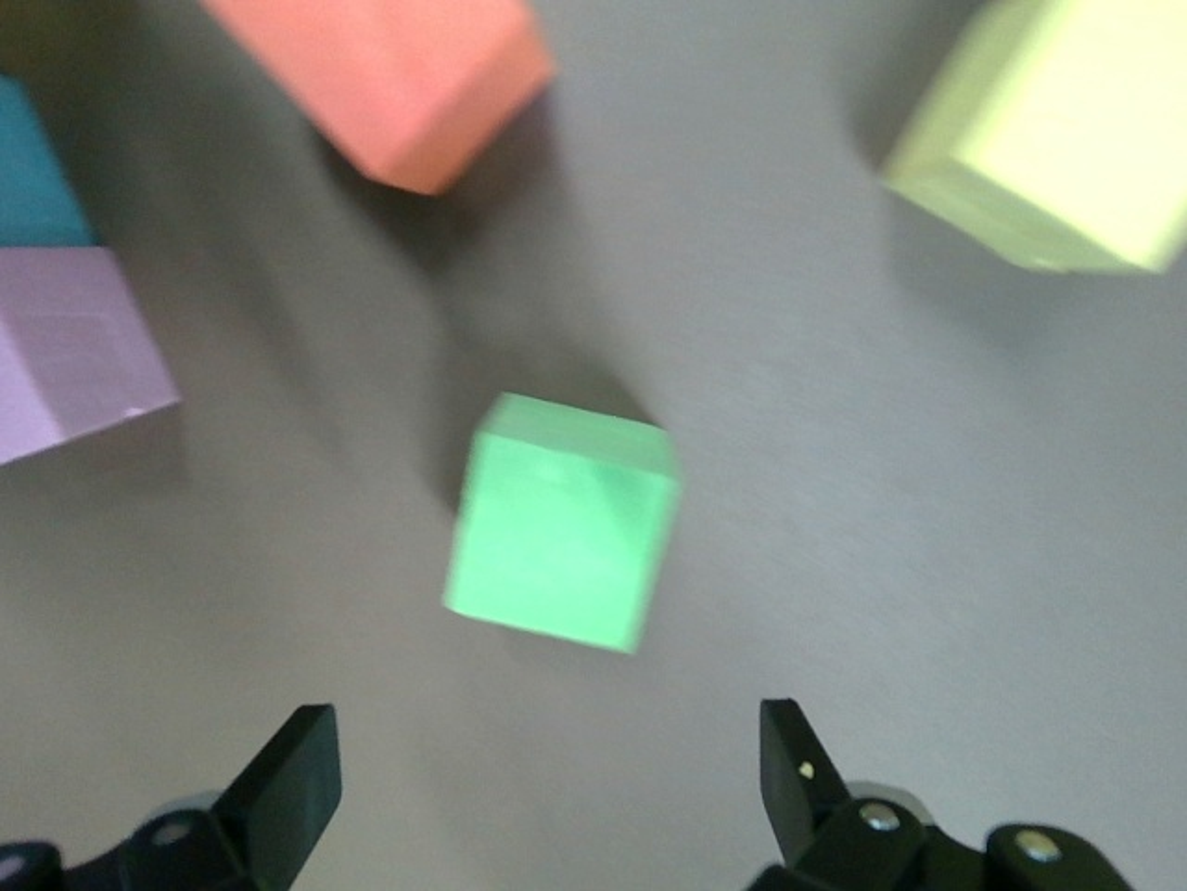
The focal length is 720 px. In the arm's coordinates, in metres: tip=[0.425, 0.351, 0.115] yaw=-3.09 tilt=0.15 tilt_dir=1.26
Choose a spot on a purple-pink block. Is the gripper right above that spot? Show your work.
Purple-pink block: at (73, 353)
Spot straight below the gripper: (571, 591)
Error right in the image ~ -0.157 m
Error up in the image ~ 0.073 m
Image right, in the arm's axes = (cos(yaw), sin(yaw)) = (cos(-3.09), sin(-3.09)) = (-0.999, -0.052)
Image up, in the arm's axes = (-sin(yaw), cos(yaw)) = (0.052, -0.999)
Move = error right * image right + error up * image up = -0.157 * (-0.999, -0.052) + 0.073 * (0.052, -0.999) = (0.161, -0.065) m
Goal = tip + move = (0.425, 0.351) + (0.161, -0.065) = (0.586, 0.286) m
Distance to move = sqrt(0.161**2 + (-0.065)**2) = 0.174 m
Lined up (within 0.02 m)? 0.174 >= 0.02, so no
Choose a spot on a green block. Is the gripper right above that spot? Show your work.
Green block: at (562, 522)
Spot straight below the gripper: (571, 591)
Error right in the image ~ -0.002 m
Error up in the image ~ 0.022 m
Image right, in the arm's axes = (cos(yaw), sin(yaw)) = (cos(-3.09), sin(-3.09)) = (-0.999, -0.052)
Image up, in the arm's axes = (-sin(yaw), cos(yaw)) = (0.052, -0.999)
Move = error right * image right + error up * image up = -0.002 * (-0.999, -0.052) + 0.022 * (0.052, -0.999) = (0.003, -0.022) m
Goal = tip + move = (0.425, 0.351) + (0.003, -0.022) = (0.428, 0.329) m
Distance to move = sqrt(0.003**2 + (-0.022)**2) = 0.022 m
Lined up (within 0.02 m)? 0.022 >= 0.02, so no
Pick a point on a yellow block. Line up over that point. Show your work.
Yellow block: at (1052, 132)
Spot straight below the gripper: (571, 591)
Error right in the image ~ 0.127 m
Error up in the image ~ 0.130 m
Image right, in the arm's axes = (cos(yaw), sin(yaw)) = (cos(-3.09), sin(-3.09)) = (-0.999, -0.052)
Image up, in the arm's axes = (-sin(yaw), cos(yaw)) = (0.052, -0.999)
Move = error right * image right + error up * image up = 0.127 * (-0.999, -0.052) + 0.130 * (0.052, -0.999) = (-0.120, -0.136) m
Goal = tip + move = (0.425, 0.351) + (-0.120, -0.136) = (0.305, 0.215) m
Distance to move = sqrt((-0.120)**2 + (-0.136)**2) = 0.181 m
Lined up to begin with (within 0.02 m)? 0.181 >= 0.02, so no
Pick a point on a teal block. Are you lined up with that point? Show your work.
Teal block: at (39, 177)
Spot straight below the gripper: (571, 591)
Error right in the image ~ -0.178 m
Error up in the image ~ 0.129 m
Image right, in the arm's axes = (cos(yaw), sin(yaw)) = (cos(-3.09), sin(-3.09)) = (-0.999, -0.052)
Image up, in the arm's axes = (-sin(yaw), cos(yaw)) = (0.052, -0.999)
Move = error right * image right + error up * image up = -0.178 * (-0.999, -0.052) + 0.129 * (0.052, -0.999) = (0.185, -0.120) m
Goal = tip + move = (0.425, 0.351) + (0.185, -0.120) = (0.610, 0.231) m
Distance to move = sqrt(0.185**2 + (-0.120)**2) = 0.221 m
Lined up (within 0.02 m)? 0.221 >= 0.02, so no
